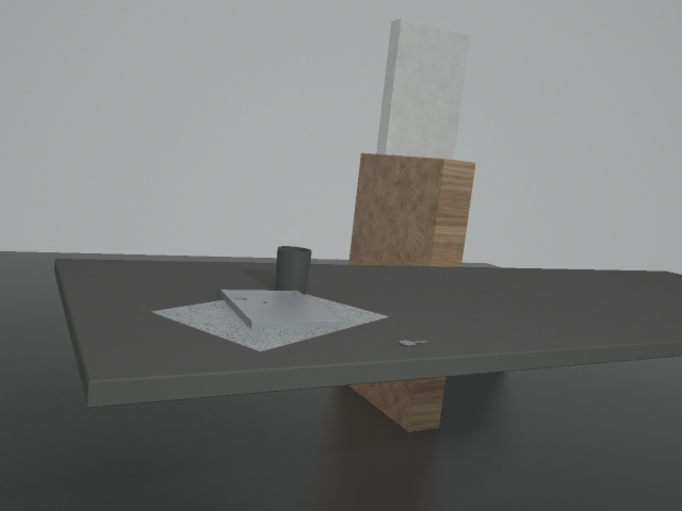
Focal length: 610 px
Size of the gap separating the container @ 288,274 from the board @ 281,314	0.007 m
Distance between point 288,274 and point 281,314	0.181 m
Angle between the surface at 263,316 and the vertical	89 degrees
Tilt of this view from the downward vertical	81 degrees
